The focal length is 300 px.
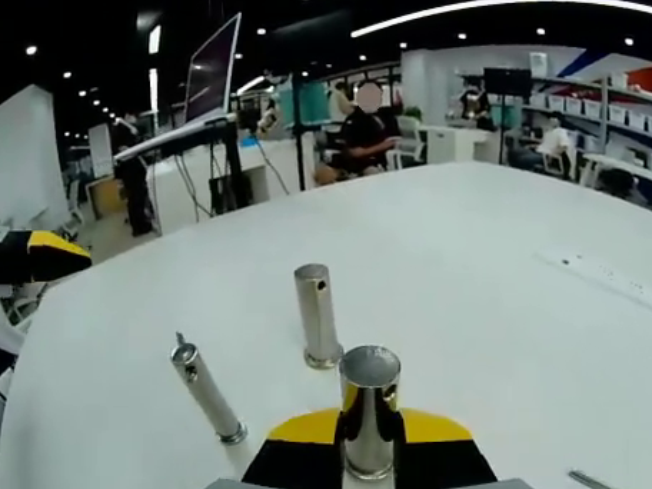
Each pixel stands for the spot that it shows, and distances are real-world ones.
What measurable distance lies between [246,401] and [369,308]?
0.388 feet

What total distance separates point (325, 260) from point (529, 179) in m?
0.67

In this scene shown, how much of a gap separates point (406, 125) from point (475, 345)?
12.285 ft

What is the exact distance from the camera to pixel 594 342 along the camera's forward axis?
152 millimetres

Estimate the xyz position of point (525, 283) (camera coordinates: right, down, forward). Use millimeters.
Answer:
(183, 32, 235)

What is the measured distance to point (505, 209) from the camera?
0.43 meters

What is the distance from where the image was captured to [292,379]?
17.1 cm

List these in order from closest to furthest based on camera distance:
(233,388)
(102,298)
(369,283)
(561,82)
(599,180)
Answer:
(233,388) < (369,283) < (102,298) < (599,180) < (561,82)

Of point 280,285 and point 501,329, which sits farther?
point 280,285

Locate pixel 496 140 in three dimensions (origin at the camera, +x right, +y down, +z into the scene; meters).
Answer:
(2.073, -1.351, 3.194)

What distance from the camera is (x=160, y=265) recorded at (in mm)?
353

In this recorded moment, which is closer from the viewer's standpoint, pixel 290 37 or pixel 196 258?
pixel 196 258

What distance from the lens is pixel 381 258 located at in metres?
0.31

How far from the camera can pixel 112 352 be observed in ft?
0.66

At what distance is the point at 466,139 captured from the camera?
119.74 inches

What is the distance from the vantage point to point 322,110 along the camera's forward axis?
1676mm

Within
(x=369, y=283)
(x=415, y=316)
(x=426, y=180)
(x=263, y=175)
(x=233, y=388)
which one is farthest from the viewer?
(x=263, y=175)

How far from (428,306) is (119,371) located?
9.92 inches

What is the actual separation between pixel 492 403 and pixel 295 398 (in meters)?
0.11

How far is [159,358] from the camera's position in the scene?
0.639 feet

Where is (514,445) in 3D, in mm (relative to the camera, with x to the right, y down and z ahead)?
(93, 99, 105)

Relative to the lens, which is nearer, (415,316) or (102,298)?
(415,316)

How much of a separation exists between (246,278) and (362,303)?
12.4 cm
